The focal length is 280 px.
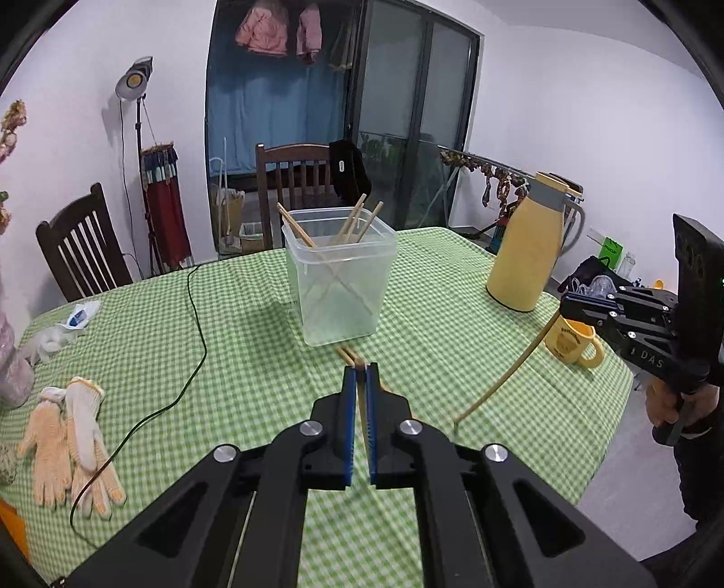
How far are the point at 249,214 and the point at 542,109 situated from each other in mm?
3092

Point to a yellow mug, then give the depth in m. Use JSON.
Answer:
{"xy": [573, 346], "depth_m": 0.423}

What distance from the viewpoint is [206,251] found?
1.771m

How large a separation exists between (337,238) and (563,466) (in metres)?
0.517

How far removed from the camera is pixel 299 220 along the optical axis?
0.429 metres

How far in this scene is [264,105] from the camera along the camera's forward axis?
88.99 inches

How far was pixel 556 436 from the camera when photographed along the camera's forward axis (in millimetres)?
318

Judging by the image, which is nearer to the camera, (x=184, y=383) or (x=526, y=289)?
(x=184, y=383)

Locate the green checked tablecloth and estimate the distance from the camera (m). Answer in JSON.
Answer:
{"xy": [235, 344], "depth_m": 0.418}

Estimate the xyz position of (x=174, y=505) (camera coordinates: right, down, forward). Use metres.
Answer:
(-0.054, 0.058, 0.051)

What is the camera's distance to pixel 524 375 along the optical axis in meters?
0.420

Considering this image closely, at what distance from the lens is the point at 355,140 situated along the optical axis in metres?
1.891

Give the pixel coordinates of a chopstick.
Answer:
(362, 410)

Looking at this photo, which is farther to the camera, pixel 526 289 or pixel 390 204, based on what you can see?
pixel 390 204

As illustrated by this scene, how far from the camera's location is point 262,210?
1.069 meters

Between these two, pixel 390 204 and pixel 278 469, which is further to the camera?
pixel 390 204

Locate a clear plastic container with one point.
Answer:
[340,283]

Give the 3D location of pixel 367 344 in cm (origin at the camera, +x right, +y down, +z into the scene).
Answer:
(1.4, 6.4, 45.3)

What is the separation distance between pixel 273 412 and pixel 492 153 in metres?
3.172

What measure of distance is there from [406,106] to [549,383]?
240.4 cm

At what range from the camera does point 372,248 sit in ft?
1.175
